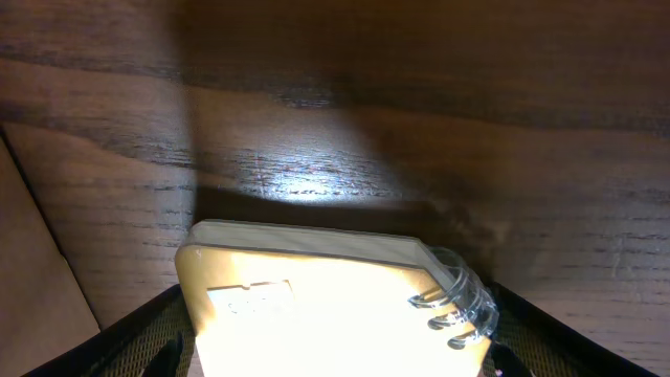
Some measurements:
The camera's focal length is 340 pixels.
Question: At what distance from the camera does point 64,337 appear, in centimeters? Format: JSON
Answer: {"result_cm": 9.5}

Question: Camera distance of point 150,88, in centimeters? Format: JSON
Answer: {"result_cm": 7.2}

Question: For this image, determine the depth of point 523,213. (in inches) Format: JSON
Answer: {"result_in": 3.2}

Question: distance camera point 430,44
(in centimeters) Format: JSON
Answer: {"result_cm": 6.5}

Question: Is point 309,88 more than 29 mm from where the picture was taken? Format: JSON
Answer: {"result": true}

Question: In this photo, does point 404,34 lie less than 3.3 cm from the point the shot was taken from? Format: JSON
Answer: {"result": false}

